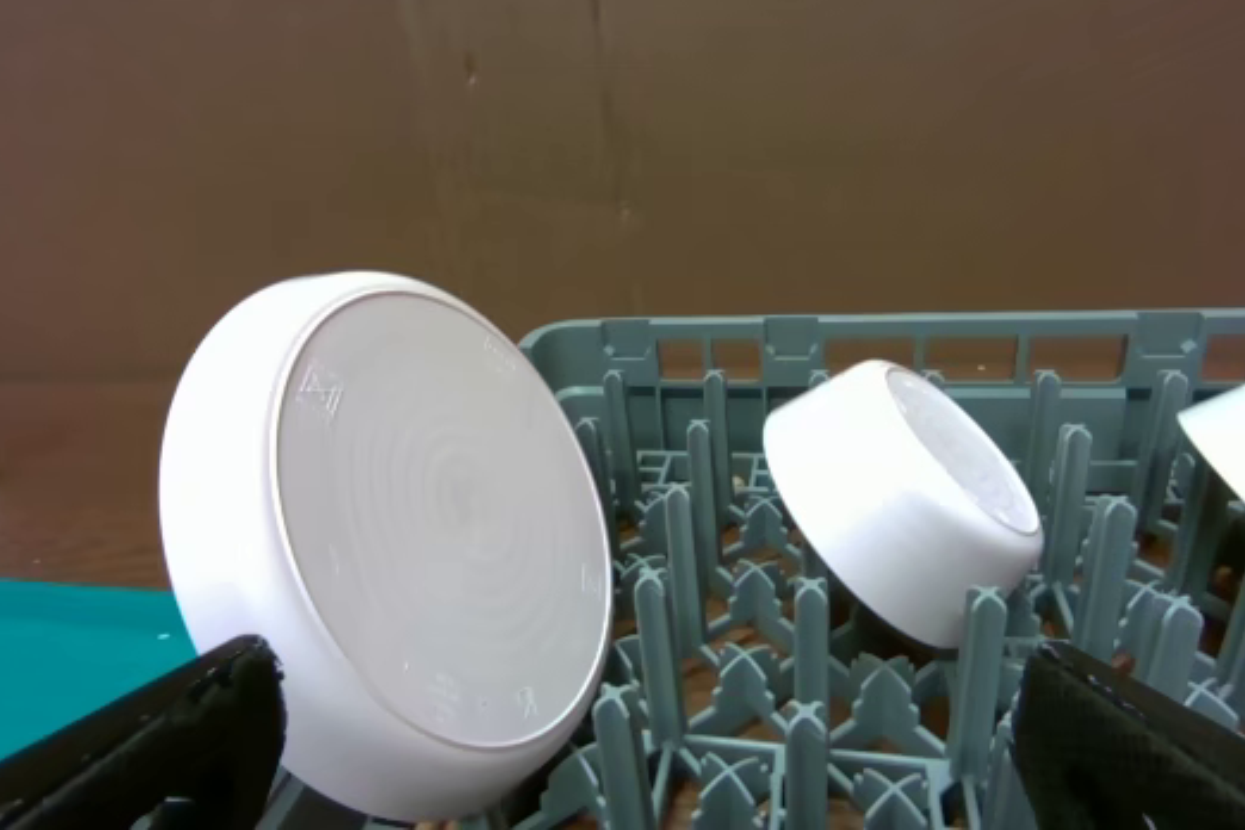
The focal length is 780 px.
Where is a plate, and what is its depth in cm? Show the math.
Pixel: (404, 544)
Edges: (225, 316), (547, 757)
Size in the image = sqrt((547 - 225)^2 + (757 - 316)^2) = 546 px
Physical size: about 16.6 cm
Distance from the camera = focal length * physical size / size in the image = 780 * 16.6 / 546 = 23.7 cm
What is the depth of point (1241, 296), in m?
0.542
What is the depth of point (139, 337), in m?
0.730
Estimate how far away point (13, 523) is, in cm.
51.9
